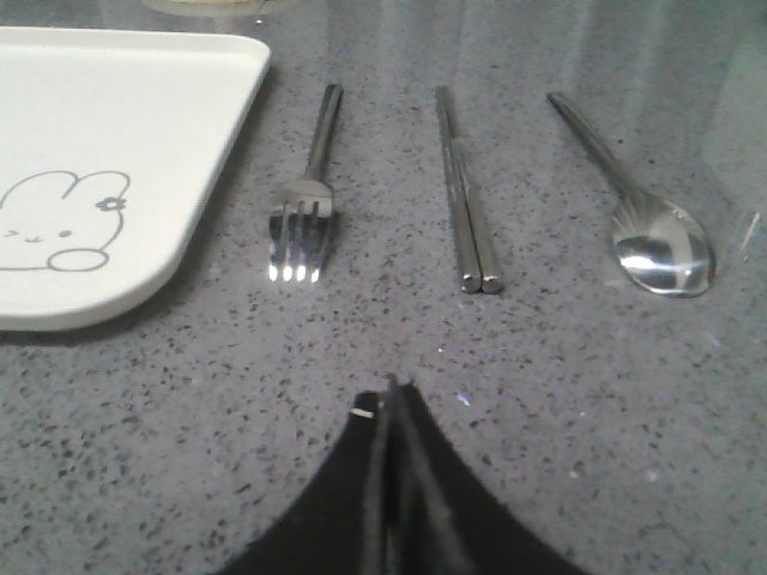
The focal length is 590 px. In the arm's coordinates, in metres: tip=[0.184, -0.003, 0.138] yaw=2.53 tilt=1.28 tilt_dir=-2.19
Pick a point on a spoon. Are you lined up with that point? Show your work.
Spoon: at (635, 204)
Going straight down, the gripper lands at: (397, 531)
Gap right in the image ≈ 0.107 m
Gap up in the image ≈ 0.147 m
Image right, in the arm's axes = (cos(yaw), sin(yaw)) = (cos(2.53), sin(2.53)) = (-0.819, 0.574)
Image up, in the arm's axes = (-sin(yaw), cos(yaw)) = (-0.574, -0.819)
Move = gap right · image right + gap up · image up = 0.107 · (-0.819, 0.574) + 0.147 · (-0.574, -0.819) = (-0.172, -0.059) m
Target = tip + move = (0.184, -0.003) + (-0.172, -0.059) = (0.012, -0.062) m
Distance to move = √((-0.172)² + (-0.059)²) = 0.182 m
Lined up (within 0.02 m)? 0.182 ≥ 0.02, so no
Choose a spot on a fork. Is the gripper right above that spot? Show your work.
Fork: at (306, 198)
Going straight down, the gripper lands at: (397, 531)
Gap right in the image ≈ -0.031 m
Gap up in the image ≈ 0.124 m
Image right, in the arm's axes = (cos(yaw), sin(yaw)) = (cos(2.53), sin(2.53)) = (-0.819, 0.574)
Image up, in the arm's axes = (-sin(yaw), cos(yaw)) = (-0.574, -0.819)
Move = gap right · image right + gap up · image up = -0.031 · (-0.819, 0.574) + 0.124 · (-0.574, -0.819) = (-0.046, -0.119) m
Target = tip + move = (0.184, -0.003) + (-0.046, -0.119) = (0.138, -0.122) m
Distance to move = √((-0.046)² + (-0.119)²) = 0.128 m
Lined up (within 0.02 m)? 0.128 ≥ 0.02, so no
